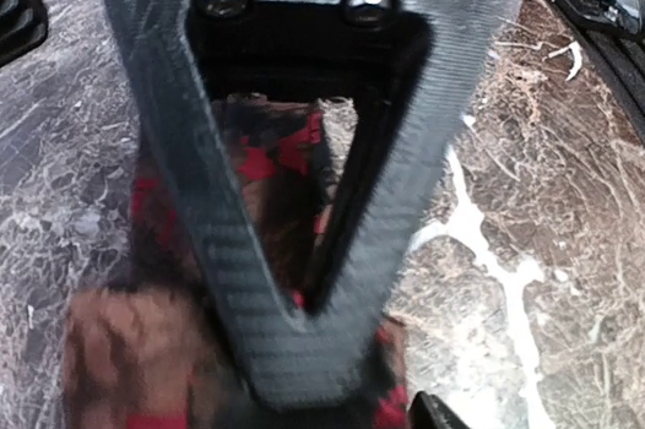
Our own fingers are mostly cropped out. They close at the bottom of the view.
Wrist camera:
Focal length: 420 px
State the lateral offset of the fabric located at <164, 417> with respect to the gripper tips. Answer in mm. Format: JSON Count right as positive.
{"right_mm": -20}
